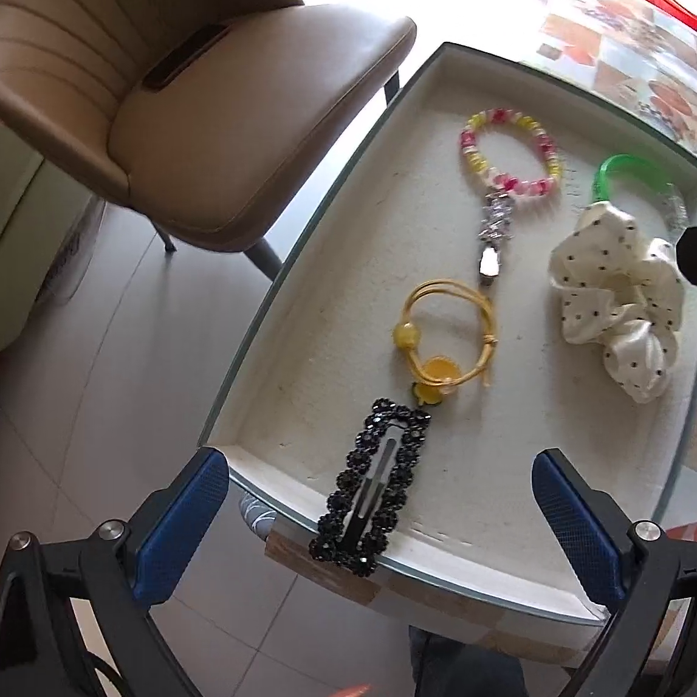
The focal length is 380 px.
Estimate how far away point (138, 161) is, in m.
0.388
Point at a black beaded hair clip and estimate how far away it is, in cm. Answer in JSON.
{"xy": [394, 426], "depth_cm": 16.6}
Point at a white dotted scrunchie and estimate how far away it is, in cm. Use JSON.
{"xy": [620, 284], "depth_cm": 15.0}
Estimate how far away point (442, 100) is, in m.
0.214
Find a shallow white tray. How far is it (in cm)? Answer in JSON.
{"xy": [397, 223], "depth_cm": 19.7}
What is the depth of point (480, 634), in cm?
15.5
